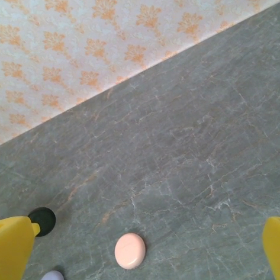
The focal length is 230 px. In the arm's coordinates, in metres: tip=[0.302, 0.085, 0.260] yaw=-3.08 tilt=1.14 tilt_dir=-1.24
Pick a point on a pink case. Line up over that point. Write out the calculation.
Pink case: pixel (130, 250)
Going straight down, the gripper lands at: (252, 274)
Offset right in the picture ≈ -0.156 m
Offset up in the picture ≈ 0.036 m
Picture right, in the arm's axes = (cos(yaw), sin(yaw)) = (cos(-3.08), sin(-3.08)) = (-0.998, -0.062)
Picture up, in the arm's axes = (-sin(yaw), cos(yaw)) = (0.062, -0.998)
Move = offset right * picture right + offset up * picture up = -0.156 * (-0.998, -0.062) + 0.036 * (0.062, -0.998) = (0.158, -0.026) m
New position = tip + move = (0.302, 0.085) + (0.158, -0.026) = (0.460, 0.059) m
Length of the move = sqrt(0.158^2 + (-0.026)^2) = 0.160 m
Lined up before the move (within 0.02 m)? 0.160 >= 0.02, so no
